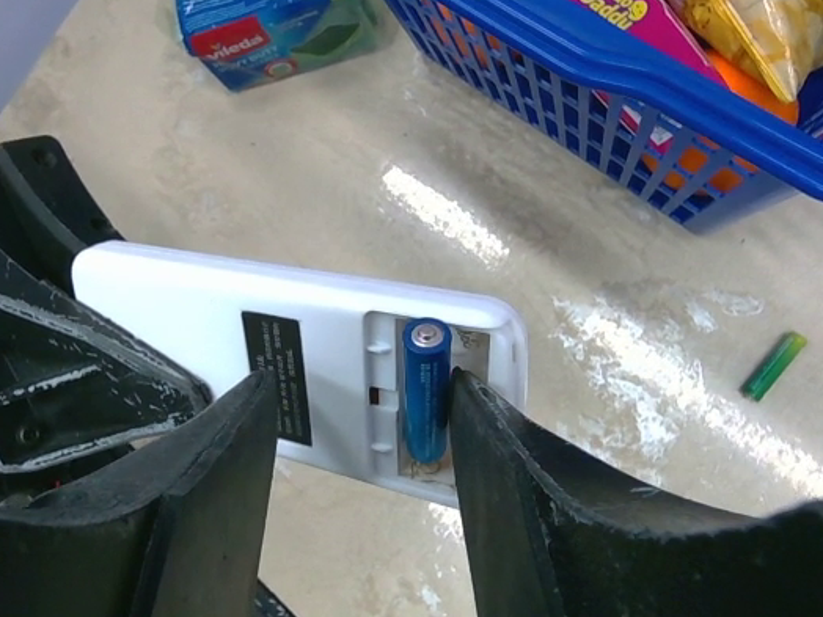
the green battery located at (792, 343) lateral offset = right: 0.236 meters
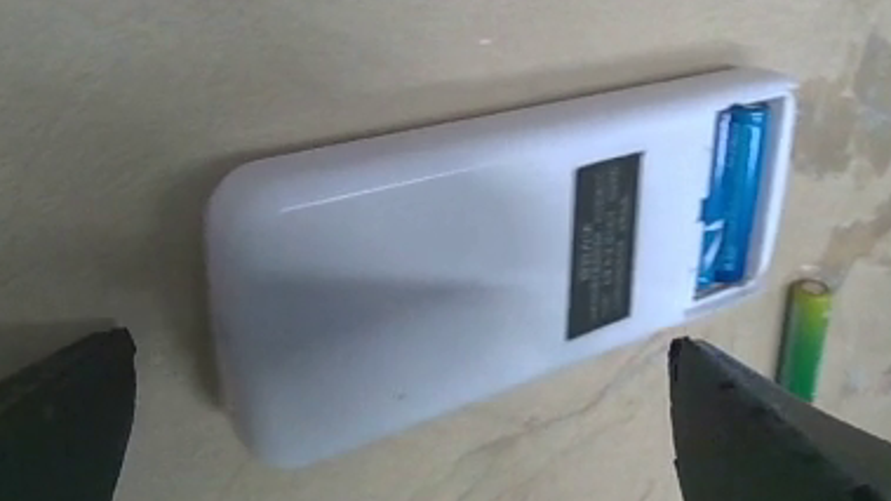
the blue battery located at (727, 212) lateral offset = right: 0.069 meters
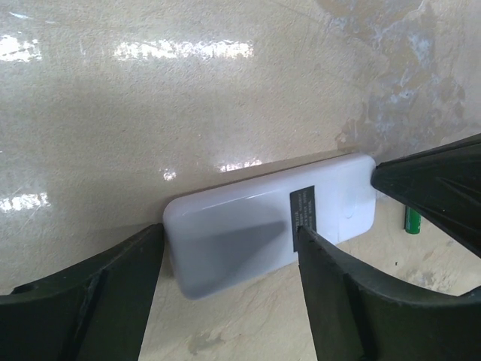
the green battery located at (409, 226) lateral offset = right: 0.138 meters
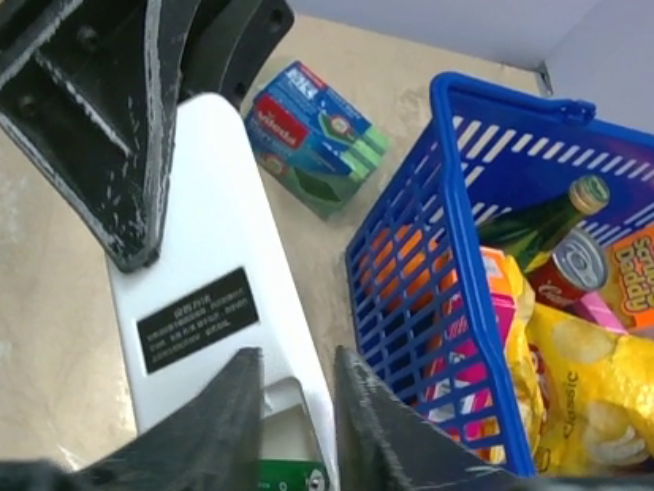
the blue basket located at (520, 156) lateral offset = right: 0.173 meters
